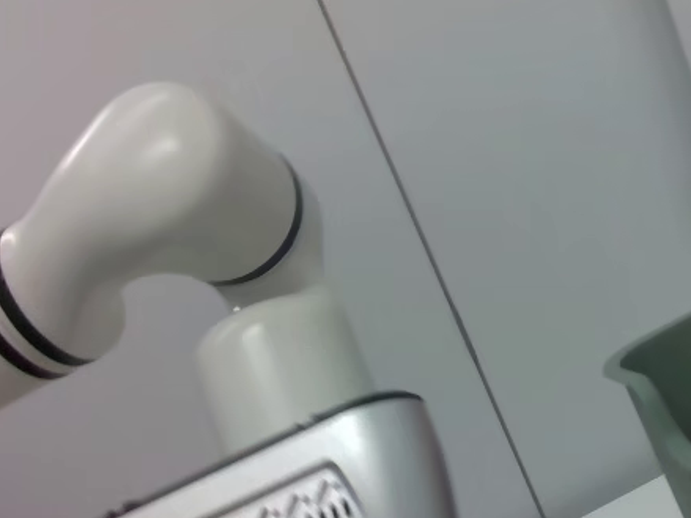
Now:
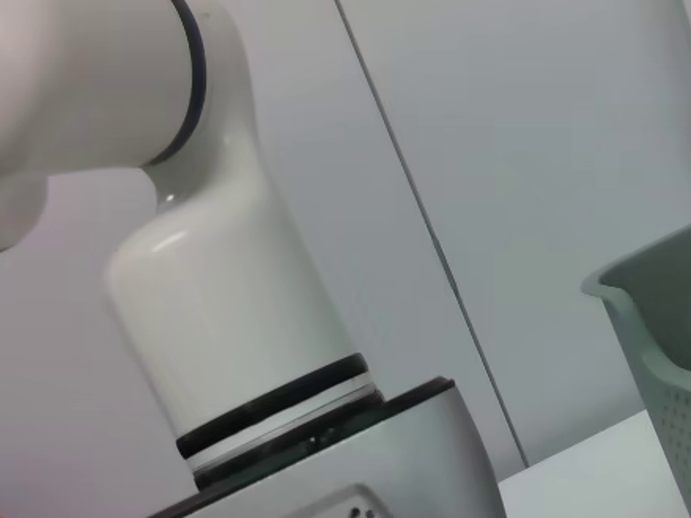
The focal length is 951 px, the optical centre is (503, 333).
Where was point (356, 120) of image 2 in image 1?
[375, 196]
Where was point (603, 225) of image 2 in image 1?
[619, 291]
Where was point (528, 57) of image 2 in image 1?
[542, 131]
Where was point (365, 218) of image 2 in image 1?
[385, 290]
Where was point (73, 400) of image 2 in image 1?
[99, 477]
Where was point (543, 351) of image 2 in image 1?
[563, 417]
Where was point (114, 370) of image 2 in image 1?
[139, 447]
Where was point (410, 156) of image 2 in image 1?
[428, 229]
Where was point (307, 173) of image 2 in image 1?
[328, 249]
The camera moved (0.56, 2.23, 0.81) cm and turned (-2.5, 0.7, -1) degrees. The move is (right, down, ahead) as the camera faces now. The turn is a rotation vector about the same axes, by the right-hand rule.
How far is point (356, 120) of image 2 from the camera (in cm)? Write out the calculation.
Match in image 1: (375, 196)
Lens distortion: small
Without the rotation = (375, 196) rotated by (2.5, -0.7, 1) degrees = (365, 151)
Disparity in y = 151 − 120 = 31 px
Pixels from centre = 151 − 333 = -182 px
Depth = (focal length × move down − pixels from centre × move ahead) / disparity = (951 × 2.23 − (-182) × 0.81) / 31 = (2120.73 − (-147.42)) / 31 = 2268.15 / 31 = 73.2 cm
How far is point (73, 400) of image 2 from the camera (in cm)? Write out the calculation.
Match in image 1: (99, 477)
Lens distortion: small
Without the rotation = (99, 477) rotated by (2.5, -0.7, 1) degrees = (85, 428)
Disparity in y = 428 − 400 = 28 px
Pixels from centre = 428 − 333 = 95 px
Depth = (focal length × move down − pixels from centre × move ahead) / disparity = (951 × 2.23 − 95 × 0.81) / 28 = (2120.73 − 76.95) / 28 = 2043.78 / 28 = 73.0 cm
